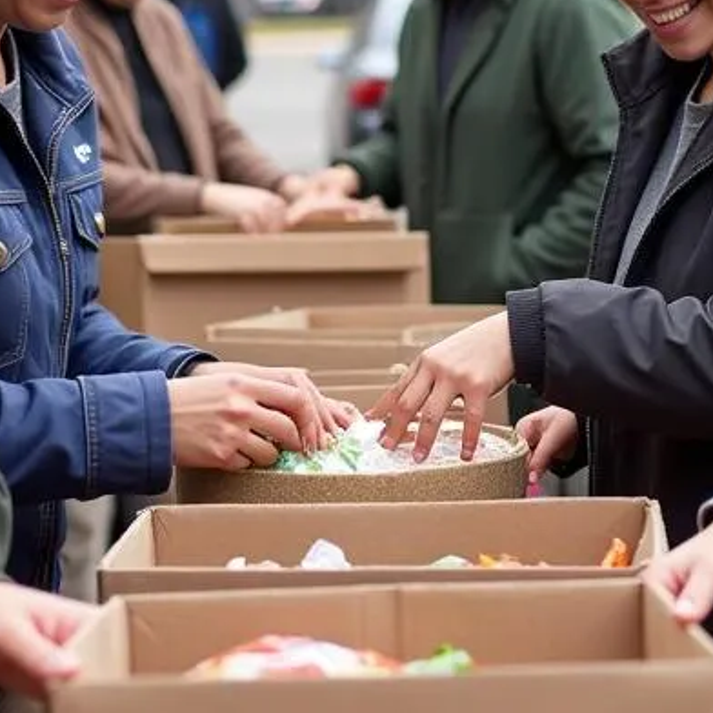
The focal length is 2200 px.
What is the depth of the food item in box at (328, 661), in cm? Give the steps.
Edge pixels: (195, 665), (474, 665)
Actual size ≈ 24.7 cm
Size in pixels = 474 - 195 = 279 px
Distance from the camera = focal length * actual size / size in pixels = 2200 * 24.7 / 279 = 194.8 cm
